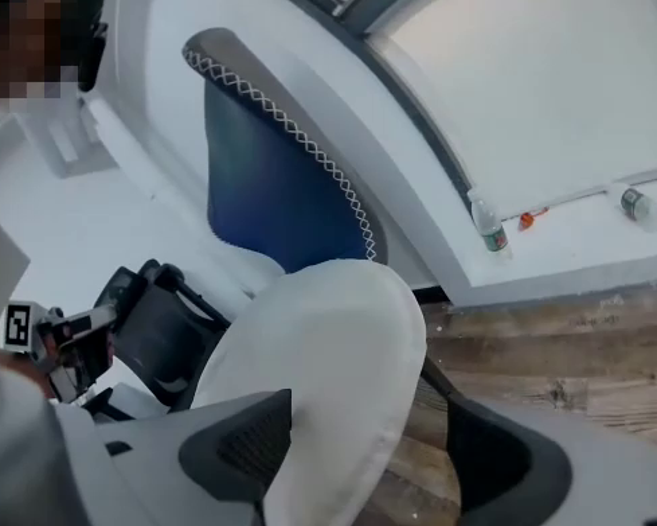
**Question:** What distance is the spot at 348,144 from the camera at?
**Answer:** 41.9 cm

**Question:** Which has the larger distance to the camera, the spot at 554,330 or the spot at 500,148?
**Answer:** The spot at 500,148

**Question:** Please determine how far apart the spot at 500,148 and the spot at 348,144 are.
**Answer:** 47.6 cm

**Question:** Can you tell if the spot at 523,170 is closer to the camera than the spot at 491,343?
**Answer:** No

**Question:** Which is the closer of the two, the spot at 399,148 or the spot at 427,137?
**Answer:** The spot at 399,148

